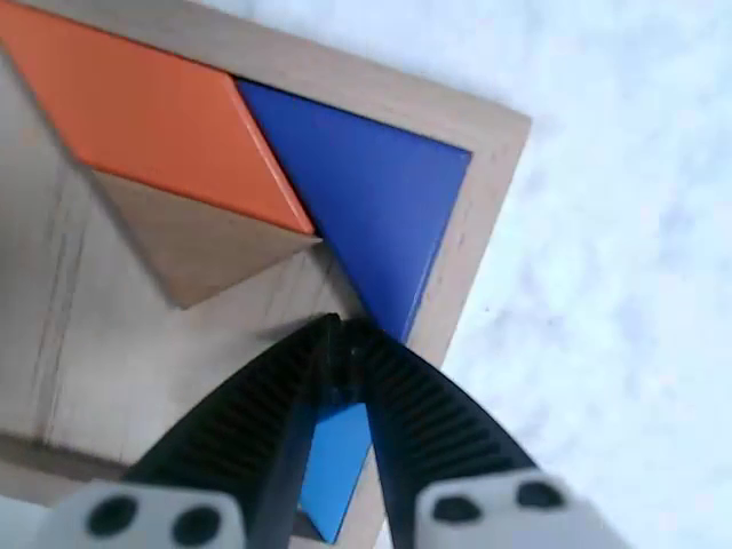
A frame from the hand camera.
closest to lens, the surface at (246, 214) or the surface at (270, 460) - The surface at (270, 460)
measured depth of the surface at (525, 252) - 12.1 centimeters
the surface at (463, 405) observed depth - 10.0 centimeters
the surface at (405, 381) depth (from camera) - 10.7 centimeters
3D dist the surface at (246, 214) to the surface at (525, 252) - 6.4 centimeters
the surface at (41, 395) distance to camera - 12.9 centimeters
3D dist the surface at (691, 252) to the surface at (405, 381) - 7.4 centimeters
distance camera to the surface at (691, 252) - 12.1 centimeters
